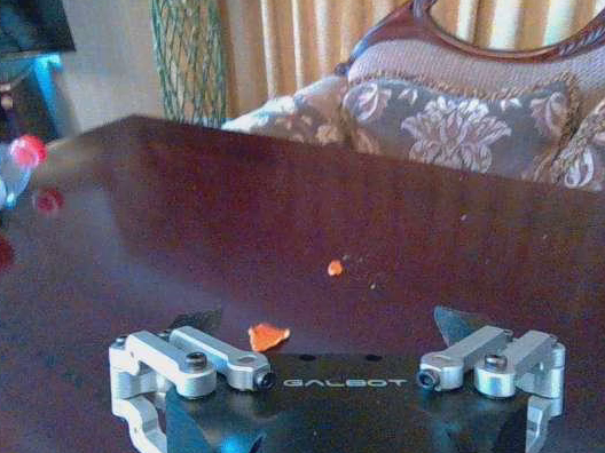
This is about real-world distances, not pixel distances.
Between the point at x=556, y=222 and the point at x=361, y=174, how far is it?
about 0.19 m
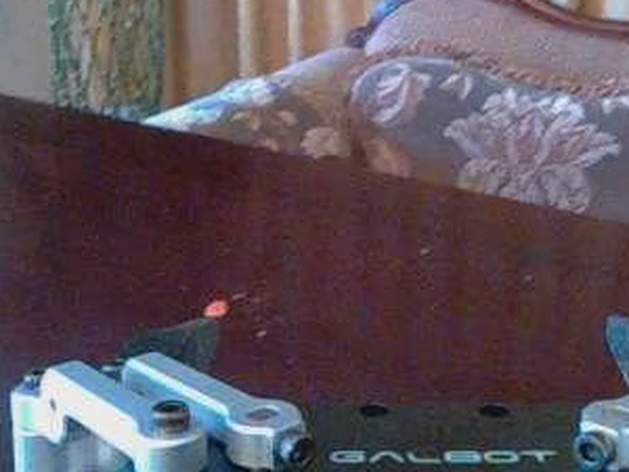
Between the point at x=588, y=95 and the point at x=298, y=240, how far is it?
about 1.09 m
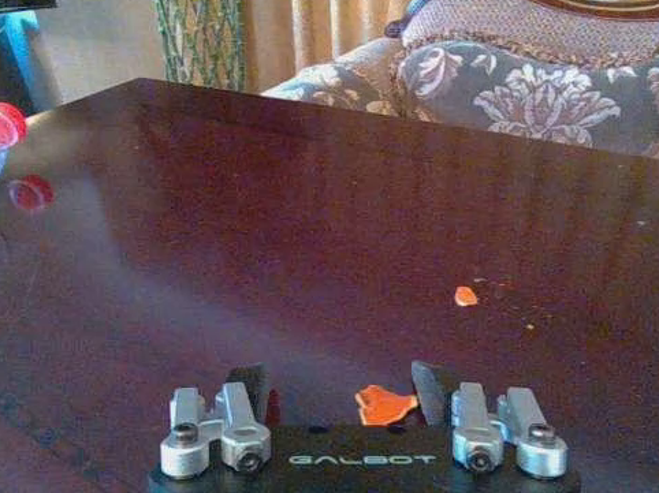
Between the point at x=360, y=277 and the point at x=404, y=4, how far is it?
about 2.11 m
